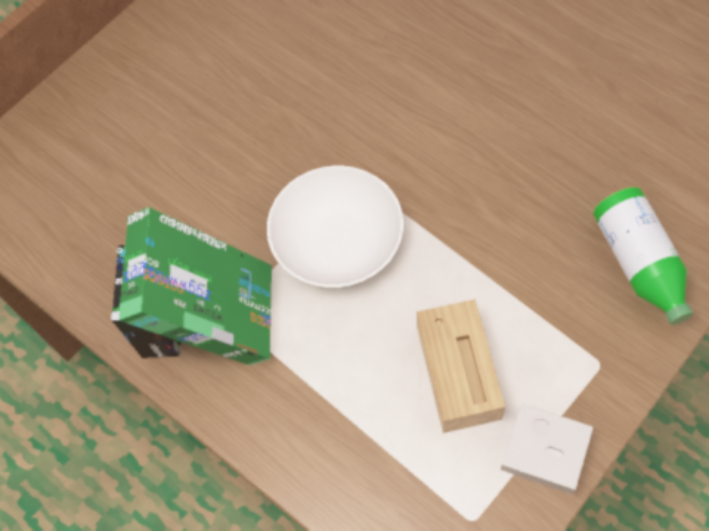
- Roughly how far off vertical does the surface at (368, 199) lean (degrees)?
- 45°
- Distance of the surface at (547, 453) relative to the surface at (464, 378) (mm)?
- 125 mm
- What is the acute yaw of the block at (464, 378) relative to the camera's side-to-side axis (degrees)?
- 79°
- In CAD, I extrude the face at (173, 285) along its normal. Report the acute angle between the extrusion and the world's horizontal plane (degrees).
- 34°
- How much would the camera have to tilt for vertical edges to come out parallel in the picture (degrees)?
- 65°
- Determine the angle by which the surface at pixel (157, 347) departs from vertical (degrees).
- 0°
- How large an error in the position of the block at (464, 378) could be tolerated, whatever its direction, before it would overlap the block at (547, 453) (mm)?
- 15 mm
